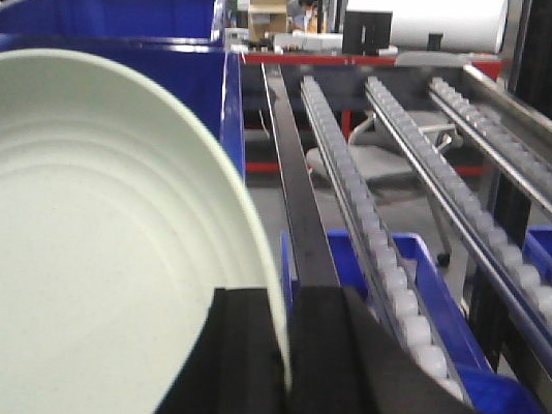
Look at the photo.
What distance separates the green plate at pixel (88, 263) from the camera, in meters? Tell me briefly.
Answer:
Looks like 0.196 m.
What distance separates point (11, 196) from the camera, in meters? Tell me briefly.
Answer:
Looks like 0.199 m.
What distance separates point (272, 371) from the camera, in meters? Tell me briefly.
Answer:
Looks like 0.091 m.
